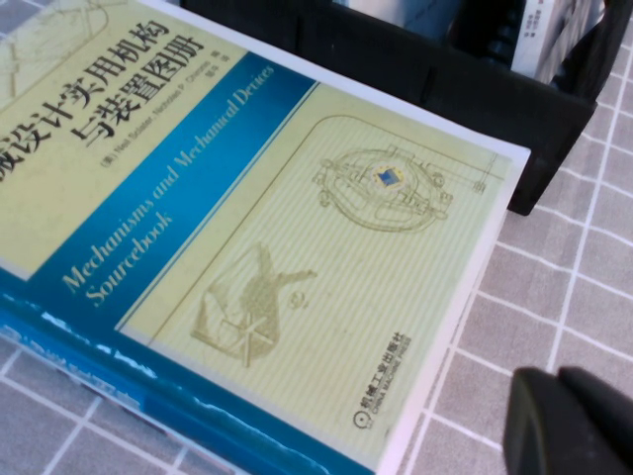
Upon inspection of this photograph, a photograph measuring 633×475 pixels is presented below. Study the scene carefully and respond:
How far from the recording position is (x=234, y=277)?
0.855 ft

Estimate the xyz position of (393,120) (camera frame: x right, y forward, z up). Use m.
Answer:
(0.042, 0.318, 0.069)

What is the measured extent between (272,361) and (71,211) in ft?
0.372

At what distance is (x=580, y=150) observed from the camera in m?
0.413

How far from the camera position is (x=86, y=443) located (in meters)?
0.274

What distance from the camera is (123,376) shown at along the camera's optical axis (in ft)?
0.783

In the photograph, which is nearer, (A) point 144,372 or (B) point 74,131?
(A) point 144,372

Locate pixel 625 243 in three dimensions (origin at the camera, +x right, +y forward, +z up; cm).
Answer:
(19.1, 37.3, 0.4)

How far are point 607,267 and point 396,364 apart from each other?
186mm

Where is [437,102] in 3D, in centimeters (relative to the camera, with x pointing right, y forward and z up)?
(7.0, 34.4, 8.5)

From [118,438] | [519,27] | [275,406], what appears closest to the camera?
[275,406]

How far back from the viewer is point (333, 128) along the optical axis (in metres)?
0.311

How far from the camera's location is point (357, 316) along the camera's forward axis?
0.840ft

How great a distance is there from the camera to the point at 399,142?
310mm

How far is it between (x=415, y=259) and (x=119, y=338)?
0.132 m

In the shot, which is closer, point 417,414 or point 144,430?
point 417,414

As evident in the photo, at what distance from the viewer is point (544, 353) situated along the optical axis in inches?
12.81

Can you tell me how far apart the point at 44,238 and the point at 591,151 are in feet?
1.143

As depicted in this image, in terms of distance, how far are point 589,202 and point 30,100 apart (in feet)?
1.091

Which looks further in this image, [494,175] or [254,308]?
[494,175]

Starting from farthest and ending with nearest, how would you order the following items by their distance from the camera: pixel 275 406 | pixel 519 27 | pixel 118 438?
pixel 519 27
pixel 118 438
pixel 275 406

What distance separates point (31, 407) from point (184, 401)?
0.305ft

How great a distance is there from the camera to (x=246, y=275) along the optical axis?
26.1 centimetres
